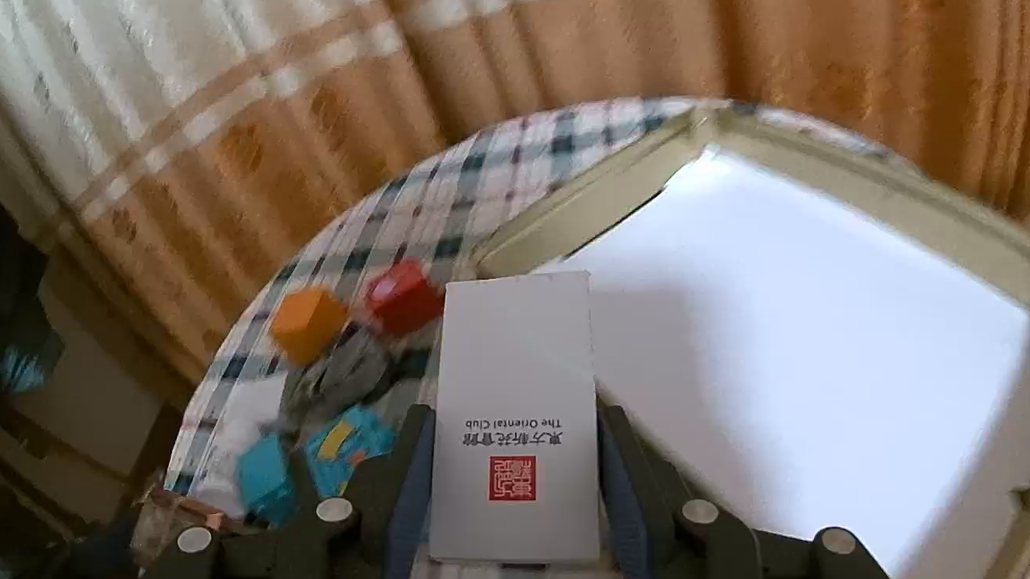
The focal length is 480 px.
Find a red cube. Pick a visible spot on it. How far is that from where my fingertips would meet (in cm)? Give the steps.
Where the fingertips would meet: pixel (516, 426), depth ≈ 12.9 cm
Red cube: pixel (400, 296), depth ≈ 29.4 cm
Ahead = object depth − fingertip depth = 29.4 − 12.9 = 16.5 cm
Right of the fingertips ≈ -7.1 cm
Down from the fingertips ≈ -3.5 cm
Straight-line distance = √(ahead² + right² + down²) = √(16.5² + (-7.1)² + (-3.5)²) = 18.3 cm
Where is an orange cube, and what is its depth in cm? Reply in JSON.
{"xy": [309, 318], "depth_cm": 29.7}
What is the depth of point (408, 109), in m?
0.521
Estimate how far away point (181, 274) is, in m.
0.819
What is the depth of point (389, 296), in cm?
29.4
